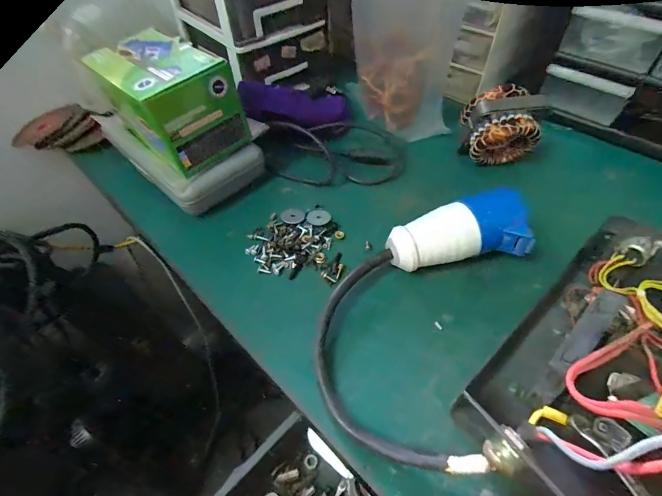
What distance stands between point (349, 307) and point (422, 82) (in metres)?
0.367

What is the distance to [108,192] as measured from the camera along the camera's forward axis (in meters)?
0.523

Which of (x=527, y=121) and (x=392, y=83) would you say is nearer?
(x=527, y=121)

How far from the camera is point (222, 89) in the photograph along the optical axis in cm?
38.6

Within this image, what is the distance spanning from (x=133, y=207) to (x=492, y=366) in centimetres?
54.1

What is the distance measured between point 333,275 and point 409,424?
159 millimetres

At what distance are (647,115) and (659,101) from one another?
0.019 meters

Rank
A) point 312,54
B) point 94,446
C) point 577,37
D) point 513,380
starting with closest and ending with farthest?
1. point 513,380
2. point 94,446
3. point 577,37
4. point 312,54

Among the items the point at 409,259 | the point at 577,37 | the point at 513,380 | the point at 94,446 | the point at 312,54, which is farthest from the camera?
the point at 312,54

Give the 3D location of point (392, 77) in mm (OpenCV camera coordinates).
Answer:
(89, -247, 505)

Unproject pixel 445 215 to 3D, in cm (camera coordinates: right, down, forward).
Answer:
(11.7, -3.4, 35.6)

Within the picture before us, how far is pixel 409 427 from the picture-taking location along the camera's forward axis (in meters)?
0.291

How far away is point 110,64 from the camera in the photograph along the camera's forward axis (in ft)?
1.352

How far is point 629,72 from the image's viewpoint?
0.462m

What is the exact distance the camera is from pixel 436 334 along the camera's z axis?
0.337m

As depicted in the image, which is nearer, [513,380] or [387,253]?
[513,380]

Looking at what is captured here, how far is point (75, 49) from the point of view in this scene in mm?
517

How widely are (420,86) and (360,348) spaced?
397mm

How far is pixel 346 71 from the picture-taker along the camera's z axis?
0.631m

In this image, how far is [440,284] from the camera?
367 millimetres

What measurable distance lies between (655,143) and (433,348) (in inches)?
17.55

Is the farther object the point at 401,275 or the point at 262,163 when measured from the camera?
the point at 262,163

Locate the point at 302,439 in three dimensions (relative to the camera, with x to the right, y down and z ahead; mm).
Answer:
(-35, 240, 436)
